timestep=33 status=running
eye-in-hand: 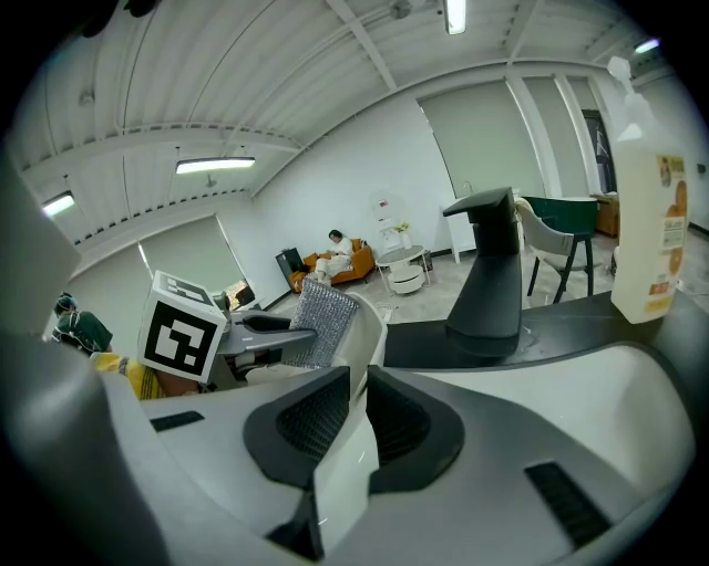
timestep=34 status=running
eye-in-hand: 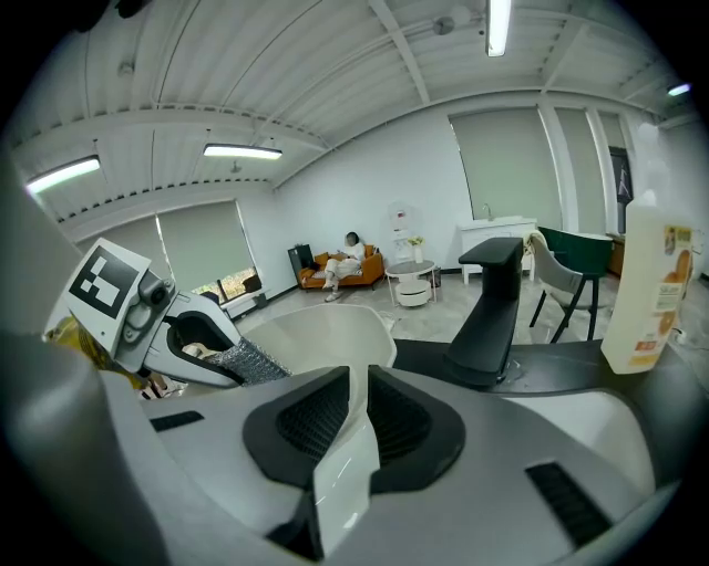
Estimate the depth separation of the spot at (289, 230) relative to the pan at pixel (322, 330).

3.51 m farther.

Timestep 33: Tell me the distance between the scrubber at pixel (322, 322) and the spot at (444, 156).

Around 2.88 m, point to point.

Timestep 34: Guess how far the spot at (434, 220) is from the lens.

Looks like 2.38 m.

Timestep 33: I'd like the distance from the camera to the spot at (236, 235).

Depth: 3.16 m.

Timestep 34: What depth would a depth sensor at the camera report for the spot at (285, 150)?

The spot at (285, 150) sits about 2.41 m away.

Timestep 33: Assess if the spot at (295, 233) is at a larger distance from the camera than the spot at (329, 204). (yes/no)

yes

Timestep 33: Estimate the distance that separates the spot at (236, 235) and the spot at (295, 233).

roughly 1.34 m

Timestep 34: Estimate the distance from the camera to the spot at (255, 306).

The spot at (255, 306) sits about 3.26 m away.

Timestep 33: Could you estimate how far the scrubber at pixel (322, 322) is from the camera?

The camera is 0.23 m from the scrubber at pixel (322, 322).

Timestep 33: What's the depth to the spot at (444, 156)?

The spot at (444, 156) sits about 1.92 m away.

